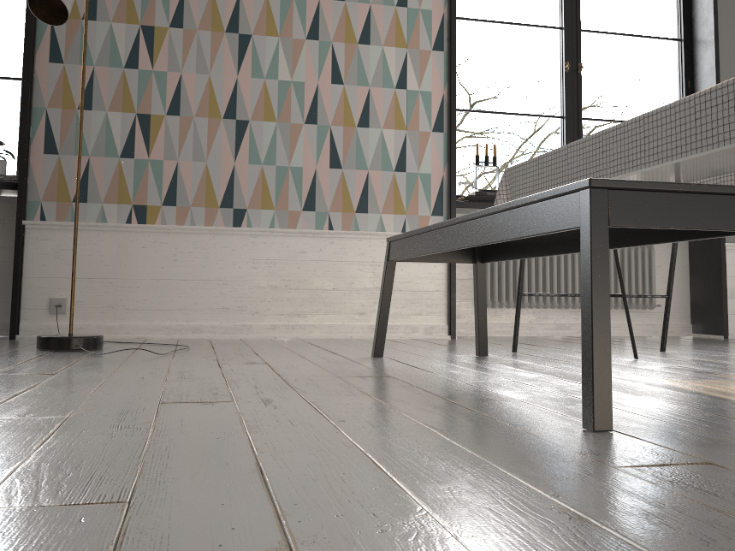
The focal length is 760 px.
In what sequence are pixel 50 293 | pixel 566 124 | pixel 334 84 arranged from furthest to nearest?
pixel 566 124 → pixel 334 84 → pixel 50 293

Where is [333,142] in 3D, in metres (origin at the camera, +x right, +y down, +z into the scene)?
(-0.19, -0.75, 4.23)

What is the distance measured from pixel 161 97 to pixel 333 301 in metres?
1.45

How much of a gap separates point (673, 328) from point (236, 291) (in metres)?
2.87

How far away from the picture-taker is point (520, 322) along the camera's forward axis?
4767 millimetres

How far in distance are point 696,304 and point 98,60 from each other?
396 cm

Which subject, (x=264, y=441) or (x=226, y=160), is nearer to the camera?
(x=264, y=441)

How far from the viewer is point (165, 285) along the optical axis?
4008mm

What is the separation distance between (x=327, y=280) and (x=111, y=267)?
114 cm

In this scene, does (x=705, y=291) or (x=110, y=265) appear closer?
(x=110, y=265)

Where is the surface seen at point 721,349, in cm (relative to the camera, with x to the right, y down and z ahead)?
(170, 35, 368)

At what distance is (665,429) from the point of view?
1.38m

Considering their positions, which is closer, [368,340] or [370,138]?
[368,340]

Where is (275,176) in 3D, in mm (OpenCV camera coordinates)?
(-511, -547, 4156)

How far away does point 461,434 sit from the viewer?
1298mm

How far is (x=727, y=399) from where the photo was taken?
1814mm

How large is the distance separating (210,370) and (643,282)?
3397 mm

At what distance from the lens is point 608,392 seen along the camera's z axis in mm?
1345

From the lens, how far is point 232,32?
412 centimetres

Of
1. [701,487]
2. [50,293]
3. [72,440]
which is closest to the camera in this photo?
[701,487]

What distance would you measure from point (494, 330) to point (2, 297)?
9.28ft

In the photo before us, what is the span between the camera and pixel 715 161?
2.76 meters

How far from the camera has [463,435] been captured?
50.8 inches
